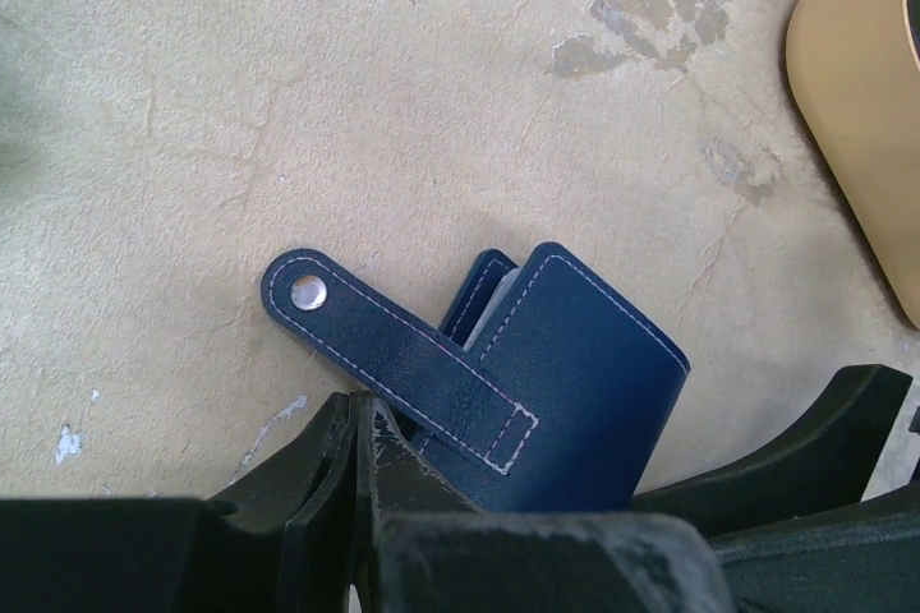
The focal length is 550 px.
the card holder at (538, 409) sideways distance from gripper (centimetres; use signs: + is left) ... -4.8
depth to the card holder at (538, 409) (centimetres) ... 14.6
